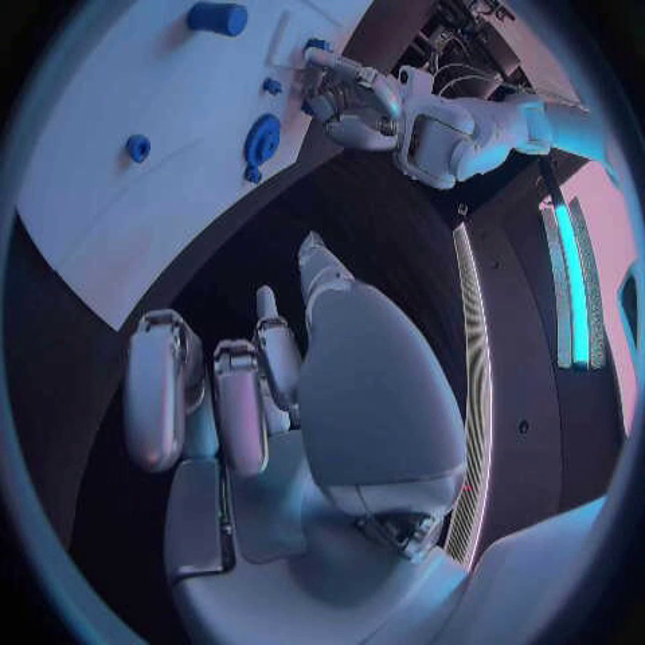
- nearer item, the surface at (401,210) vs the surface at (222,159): The surface at (222,159)
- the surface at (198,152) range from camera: 0.117 meters
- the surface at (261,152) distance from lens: 0.182 meters
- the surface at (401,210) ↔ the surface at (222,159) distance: 1.630 meters
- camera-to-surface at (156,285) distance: 0.170 meters
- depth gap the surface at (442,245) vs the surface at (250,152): 1.463 meters
